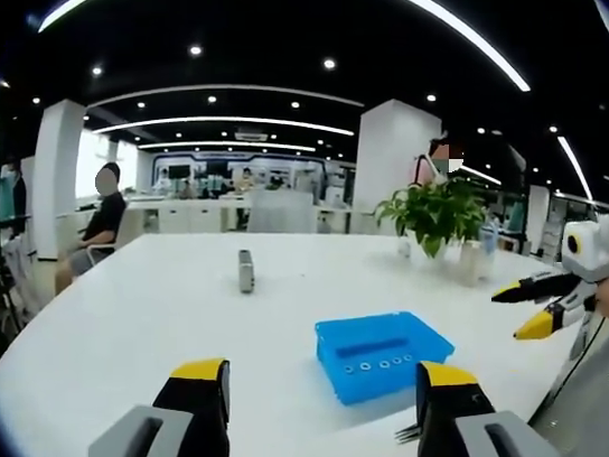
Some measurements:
How far back from the lens is the spot at pixel <343, 352>? A rough figure will do. Reply in plain English. -> 32 cm from the camera.
Which of these two is further from the camera: the tweezers at <406, 435>, the spot at pixel <349, 361>? Reply in plain English. -> The spot at pixel <349, 361>, I'd say.
Nearer to camera: the spot at pixel <497, 390>, or the spot at pixel <288, 151>? Reply in plain English. -> the spot at pixel <497, 390>
How far is the tweezers at <406, 435> to the blue container at <393, 383>? A rough figure will do. Reply in plain English. -> Just about 7 cm.
Give the 3D distance separating the spot at pixel <343, 352> and the spot at pixel <338, 64>. A rough figure will do. Reply in plain English. -> Roughly 323 cm in a straight line.
Distance, the spot at pixel <342, 254> to the spot at pixel <288, 151>? A rough figure will do. Reply in plain English. -> roughly 468 cm
